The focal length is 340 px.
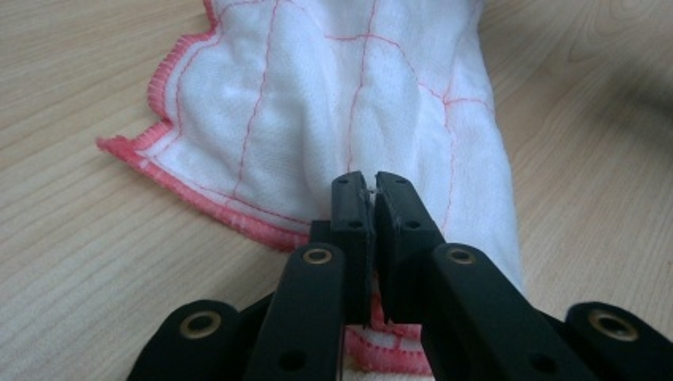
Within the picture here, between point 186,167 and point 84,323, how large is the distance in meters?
0.053

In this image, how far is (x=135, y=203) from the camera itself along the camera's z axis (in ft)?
0.382

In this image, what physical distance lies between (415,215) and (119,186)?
101mm

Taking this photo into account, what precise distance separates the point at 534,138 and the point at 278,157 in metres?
0.130

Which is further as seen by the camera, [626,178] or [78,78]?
[626,178]

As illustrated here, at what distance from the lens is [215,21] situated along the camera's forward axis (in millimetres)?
135

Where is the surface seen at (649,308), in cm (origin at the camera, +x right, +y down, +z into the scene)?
(12.0, 4.5, 13.0)

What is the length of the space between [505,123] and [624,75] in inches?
4.11

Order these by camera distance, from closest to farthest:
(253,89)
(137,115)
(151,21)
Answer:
(253,89) < (137,115) < (151,21)

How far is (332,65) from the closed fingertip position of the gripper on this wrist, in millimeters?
60

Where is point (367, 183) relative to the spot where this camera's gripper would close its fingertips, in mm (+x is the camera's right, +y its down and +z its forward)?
(-1, -9, -9)

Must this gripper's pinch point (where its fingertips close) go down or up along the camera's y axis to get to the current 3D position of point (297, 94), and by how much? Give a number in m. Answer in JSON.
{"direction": "up", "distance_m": 0.036}

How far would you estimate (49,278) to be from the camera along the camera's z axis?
0.101 metres

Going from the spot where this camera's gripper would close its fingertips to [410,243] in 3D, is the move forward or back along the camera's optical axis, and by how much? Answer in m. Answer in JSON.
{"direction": "back", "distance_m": 0.037}

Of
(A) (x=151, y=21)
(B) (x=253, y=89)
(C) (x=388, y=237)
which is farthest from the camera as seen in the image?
(A) (x=151, y=21)

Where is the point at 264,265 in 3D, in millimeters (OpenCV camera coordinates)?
(-23, 24, 110)

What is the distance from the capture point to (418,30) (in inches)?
5.79

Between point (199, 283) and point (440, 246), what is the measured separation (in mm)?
75

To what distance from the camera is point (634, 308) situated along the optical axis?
5.07 inches

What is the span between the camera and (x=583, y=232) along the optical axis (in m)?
0.142

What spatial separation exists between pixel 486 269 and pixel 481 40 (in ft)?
0.566

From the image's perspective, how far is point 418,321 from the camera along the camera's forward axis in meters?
0.079

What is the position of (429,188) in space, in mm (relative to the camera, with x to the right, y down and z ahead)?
(30, -1, 110)

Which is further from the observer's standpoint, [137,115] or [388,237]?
[137,115]

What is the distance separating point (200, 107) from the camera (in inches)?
4.22

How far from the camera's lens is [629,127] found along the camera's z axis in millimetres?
181
